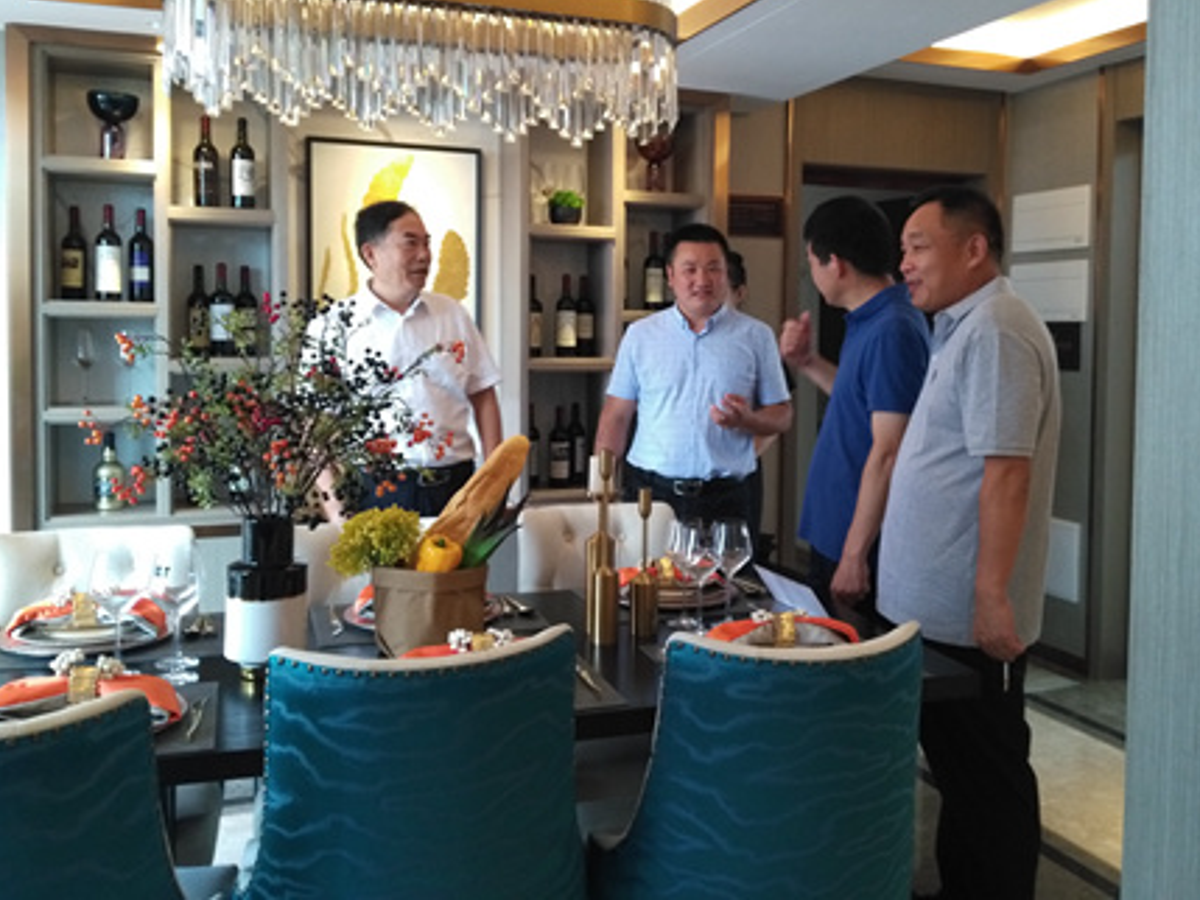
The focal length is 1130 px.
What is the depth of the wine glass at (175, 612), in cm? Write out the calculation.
Edge pixels: (170, 552), (181, 684)
True span: about 22.8 cm
Apparent span = sqrt((181 - 170)^2 + (684 - 552)^2) = 132 px
Distance from the camera = focal length * true span / apparent span = 1130 * 22.8 / 132 = 195.2 cm
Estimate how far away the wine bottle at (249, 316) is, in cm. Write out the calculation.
Edge pixels: (248, 265), (248, 356)
True span: about 31.4 cm
Apparent span = 356 - 265 = 91 px
Distance from the camera = focal length * true span / apparent span = 1130 * 31.4 / 91 = 389.9 cm
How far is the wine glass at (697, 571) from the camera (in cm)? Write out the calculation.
Edge pixels: (673, 520), (702, 634)
True span: about 23.5 cm
Apparent span = sqrt((702 - 673)^2 + (634 - 520)^2) = 118 px
Distance from the camera = focal length * true span / apparent span = 1130 * 23.5 / 118 = 225.0 cm
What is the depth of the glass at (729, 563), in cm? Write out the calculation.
Edge pixels: (713, 522), (729, 619)
True span: about 20.4 cm
Apparent span = sqrt((729 - 713)^2 + (619 - 522)^2) = 98 px
Distance from the camera = focal length * true span / apparent span = 1130 * 20.4 / 98 = 235.2 cm
